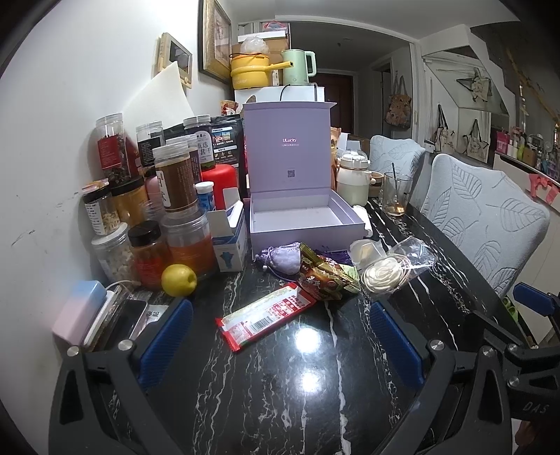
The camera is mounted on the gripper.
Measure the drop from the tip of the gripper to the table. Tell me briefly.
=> The fingertips are 14.4 centimeters off the table.
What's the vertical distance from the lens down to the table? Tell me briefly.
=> The lens's height over the table is 24.1 centimeters.
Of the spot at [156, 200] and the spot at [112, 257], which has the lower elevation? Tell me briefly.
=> The one that's lower is the spot at [112, 257].
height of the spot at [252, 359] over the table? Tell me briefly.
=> Relative to the table, the height of the spot at [252, 359] is 0.0 centimeters.
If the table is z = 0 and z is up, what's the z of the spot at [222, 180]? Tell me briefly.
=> The spot at [222, 180] is 13.0 centimeters above the table.
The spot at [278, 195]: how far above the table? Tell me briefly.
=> Measured up from the table, the spot at [278, 195] is at 4.1 centimeters.
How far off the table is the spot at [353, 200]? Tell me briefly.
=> Measured up from the table, the spot at [353, 200] is at 3.0 centimeters.
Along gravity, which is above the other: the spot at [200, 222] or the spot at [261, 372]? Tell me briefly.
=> The one that's higher is the spot at [200, 222].
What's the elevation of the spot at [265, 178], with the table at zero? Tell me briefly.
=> Measured up from the table, the spot at [265, 178] is at 9.1 centimeters.
